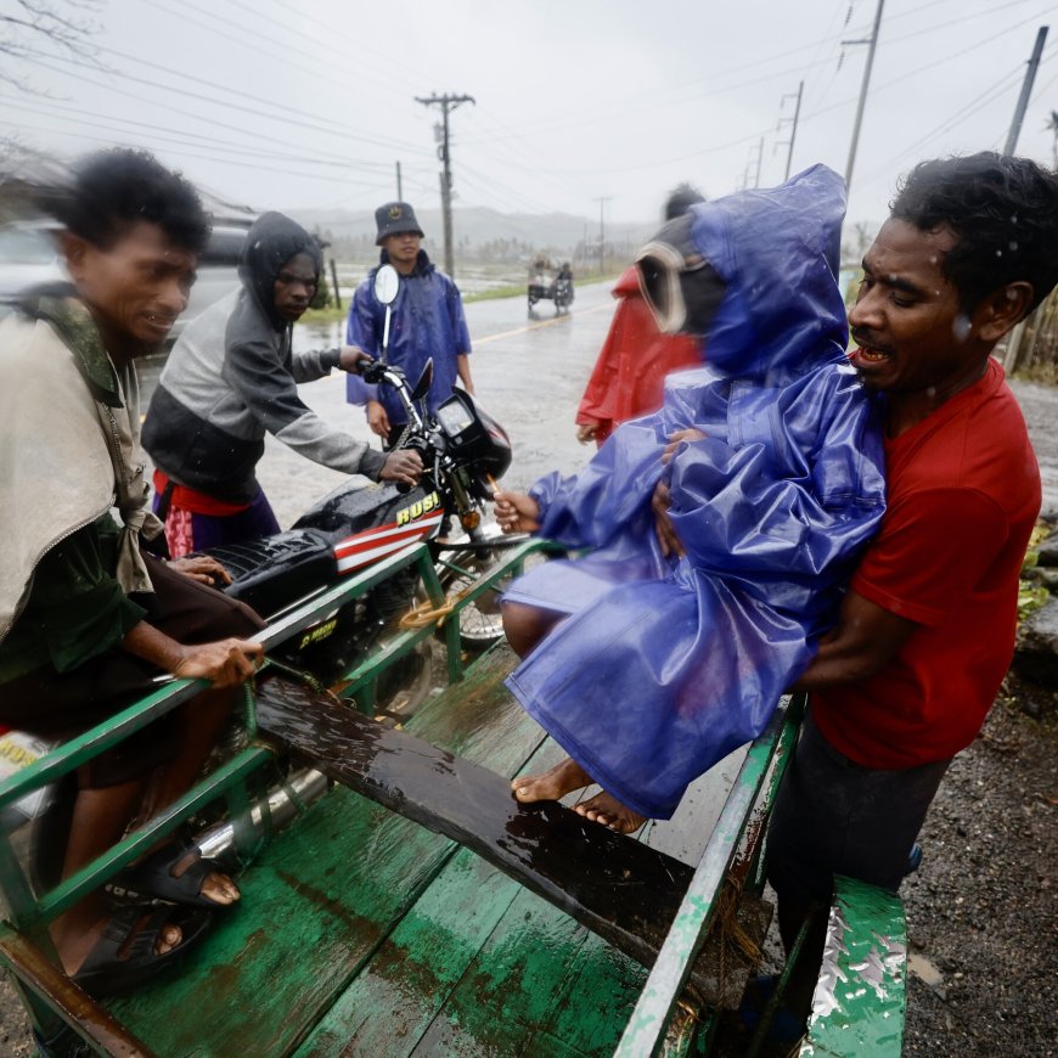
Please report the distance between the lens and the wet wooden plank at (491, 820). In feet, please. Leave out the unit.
4.4

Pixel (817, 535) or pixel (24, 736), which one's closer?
pixel (817, 535)

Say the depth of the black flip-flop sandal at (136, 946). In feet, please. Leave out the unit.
4.5

